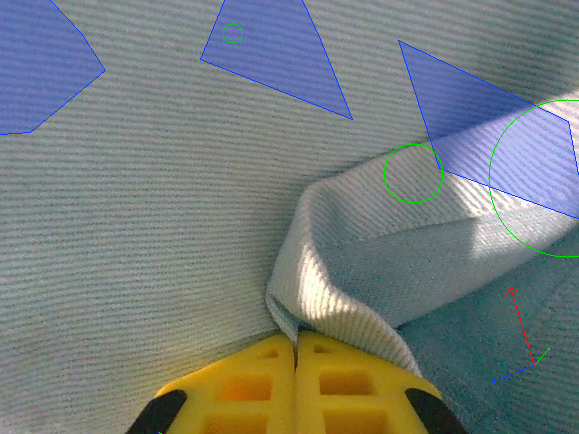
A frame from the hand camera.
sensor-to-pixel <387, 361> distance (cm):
7.4
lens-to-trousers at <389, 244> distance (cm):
8.9
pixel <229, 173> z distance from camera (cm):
7.5
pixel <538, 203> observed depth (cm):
8.3
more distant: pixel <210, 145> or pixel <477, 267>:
pixel <477, 267>
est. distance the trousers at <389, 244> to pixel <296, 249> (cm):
2.6
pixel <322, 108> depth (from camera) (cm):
7.7
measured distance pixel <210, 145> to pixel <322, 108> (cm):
2.6
